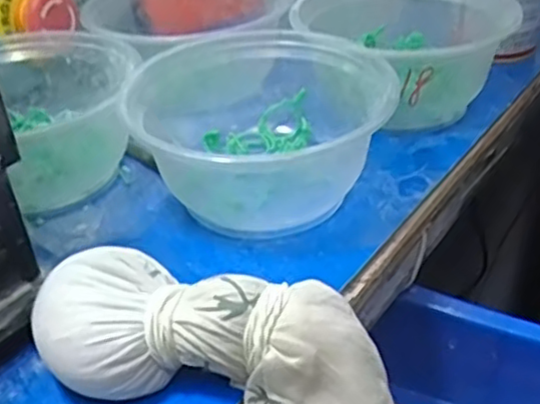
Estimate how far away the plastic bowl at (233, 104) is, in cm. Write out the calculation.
Opposite edges: (121, 107), (396, 107)
True size ~ 14.9 cm
Size in the image = 396 - 121 = 275 px
Focal length ~ 700 px
Depth = focal length * true size / size in the image = 700 * 14.9 / 275 = 37.9 cm
